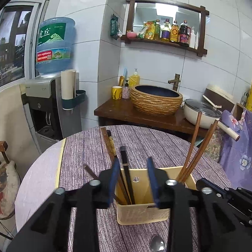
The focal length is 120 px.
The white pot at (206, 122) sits 24.0 in from the camera.
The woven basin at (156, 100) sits 26.9 in from the camera.
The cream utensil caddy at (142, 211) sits 6.2 in from the camera.
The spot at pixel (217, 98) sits 27.7 in from the camera.
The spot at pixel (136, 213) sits 6.5 in from the camera.
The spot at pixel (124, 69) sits 41.0 in from the camera.
